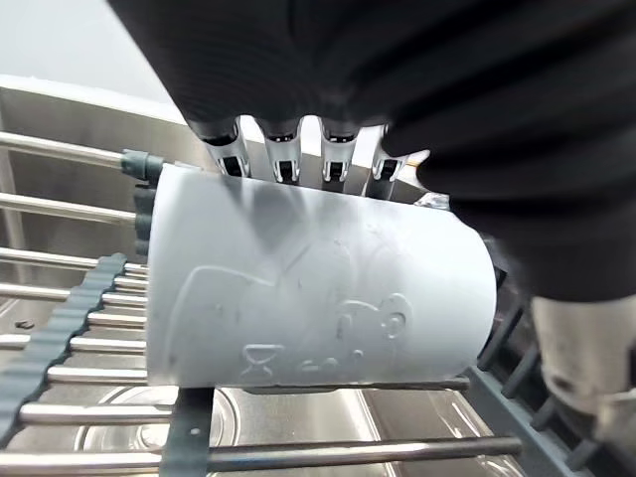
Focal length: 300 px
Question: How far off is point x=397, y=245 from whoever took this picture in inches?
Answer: 3.8 inches

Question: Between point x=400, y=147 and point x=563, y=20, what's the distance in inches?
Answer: 1.4 inches

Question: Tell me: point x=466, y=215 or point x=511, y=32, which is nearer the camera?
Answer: point x=511, y=32

